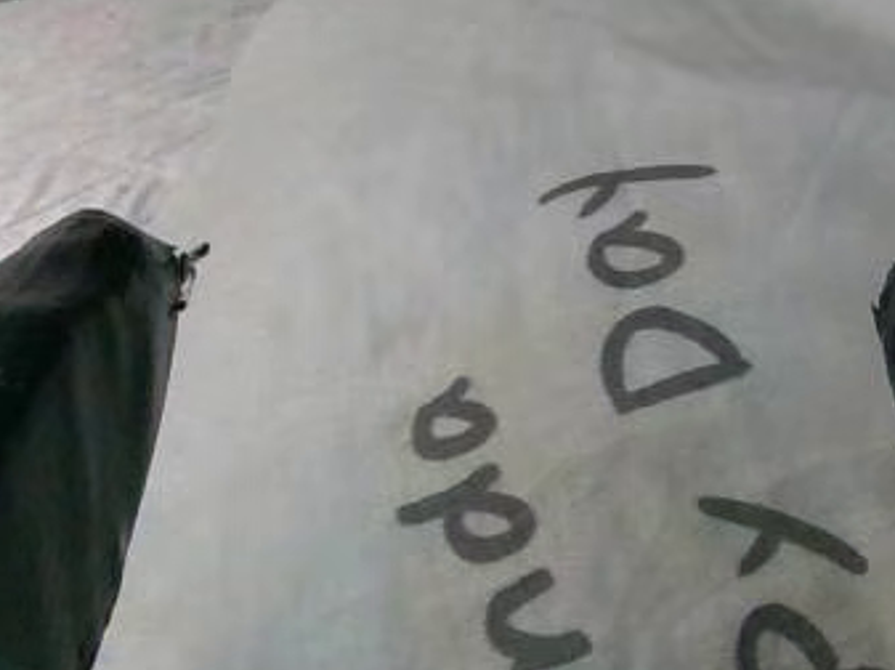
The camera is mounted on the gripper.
(1) Across, is the lettering bigger than 0.9cm? True or false?
Solution: true
(2) How much distance separates the camera from the lettering?
Solution: around 18.2cm
